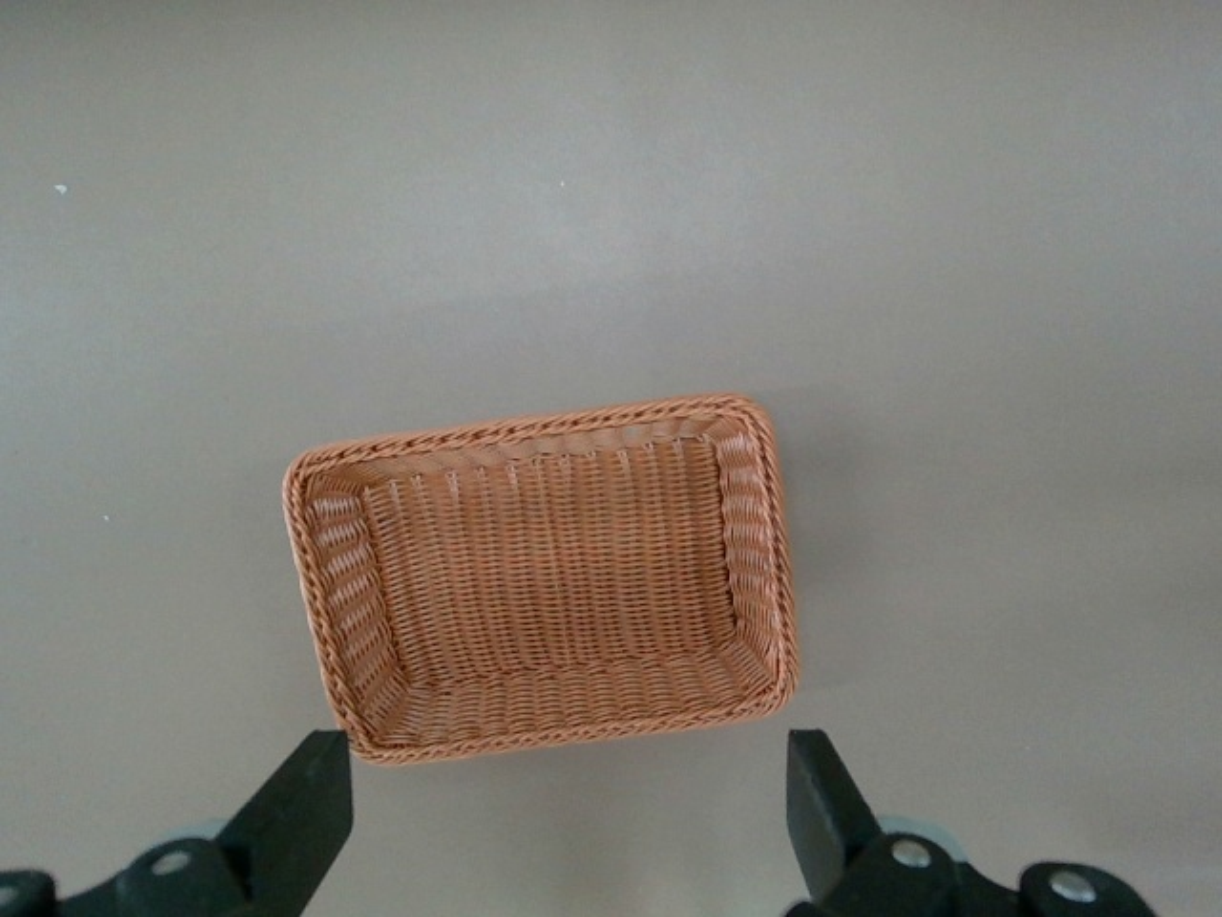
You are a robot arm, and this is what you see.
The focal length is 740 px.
Would the basket make it through a 5.3 inches-wide passage? Yes or no?
no
The basket — depth in inches?
22.8
How long is the basket, measured along its longest visible side in inches?
13.4
